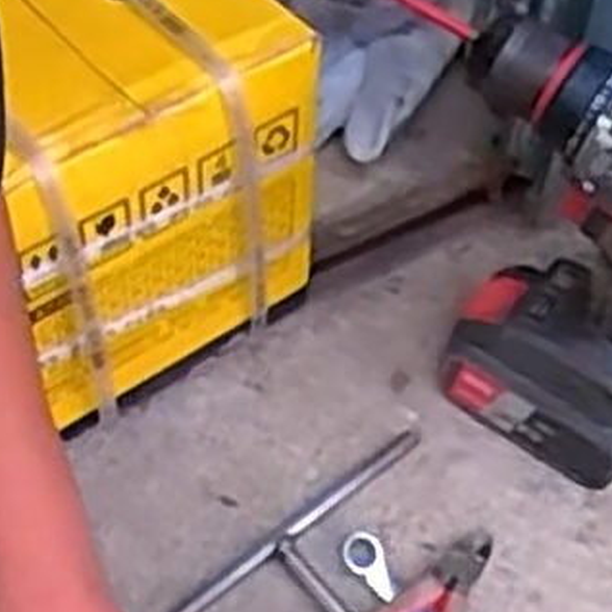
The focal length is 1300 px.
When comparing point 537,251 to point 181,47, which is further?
point 537,251

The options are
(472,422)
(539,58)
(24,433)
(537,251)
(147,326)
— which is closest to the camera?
(24,433)

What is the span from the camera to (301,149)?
0.65 m

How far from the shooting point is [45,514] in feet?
1.50

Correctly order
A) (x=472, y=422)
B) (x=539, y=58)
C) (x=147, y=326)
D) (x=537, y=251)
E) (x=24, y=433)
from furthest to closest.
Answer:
(x=537, y=251)
(x=472, y=422)
(x=147, y=326)
(x=539, y=58)
(x=24, y=433)

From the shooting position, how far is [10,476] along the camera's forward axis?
0.46 metres

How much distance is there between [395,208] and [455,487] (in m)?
0.18

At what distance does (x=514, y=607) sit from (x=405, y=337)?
6.63 inches

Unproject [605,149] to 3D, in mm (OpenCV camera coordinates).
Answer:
(124, -66, 564)

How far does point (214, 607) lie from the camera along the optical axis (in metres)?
0.68

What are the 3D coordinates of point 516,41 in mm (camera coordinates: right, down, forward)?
(89, -114, 574)

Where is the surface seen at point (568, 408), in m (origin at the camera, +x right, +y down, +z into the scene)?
(0.134, 0.053, 0.696)

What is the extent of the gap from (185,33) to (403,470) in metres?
0.27

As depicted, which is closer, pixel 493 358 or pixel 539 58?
pixel 539 58

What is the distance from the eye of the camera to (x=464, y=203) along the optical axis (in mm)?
808

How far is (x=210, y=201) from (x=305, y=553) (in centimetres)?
19.5

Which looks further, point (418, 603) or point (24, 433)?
point (418, 603)

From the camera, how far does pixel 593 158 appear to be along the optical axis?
1.881 feet

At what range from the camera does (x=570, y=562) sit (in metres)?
0.71

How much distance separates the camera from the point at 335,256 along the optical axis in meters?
0.79

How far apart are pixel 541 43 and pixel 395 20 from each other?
294mm

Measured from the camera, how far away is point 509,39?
0.57 meters

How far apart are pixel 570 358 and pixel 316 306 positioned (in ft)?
0.52
